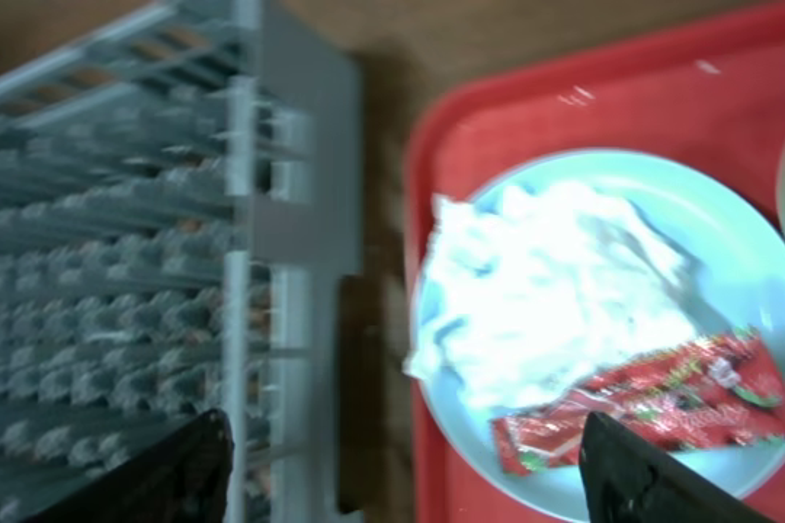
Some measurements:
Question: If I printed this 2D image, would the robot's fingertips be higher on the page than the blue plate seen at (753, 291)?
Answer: no

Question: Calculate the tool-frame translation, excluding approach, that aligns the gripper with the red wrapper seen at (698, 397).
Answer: 12.8 cm to the right, then 6.9 cm down

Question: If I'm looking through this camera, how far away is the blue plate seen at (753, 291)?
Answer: 21.9 cm

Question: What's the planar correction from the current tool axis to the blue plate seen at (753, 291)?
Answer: 16.2 cm to the right, then 3.3 cm down

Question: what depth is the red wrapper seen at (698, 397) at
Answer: 20.5 cm

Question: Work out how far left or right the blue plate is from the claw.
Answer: 16.2 cm to the right

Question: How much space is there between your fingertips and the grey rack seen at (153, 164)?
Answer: 39.5 cm

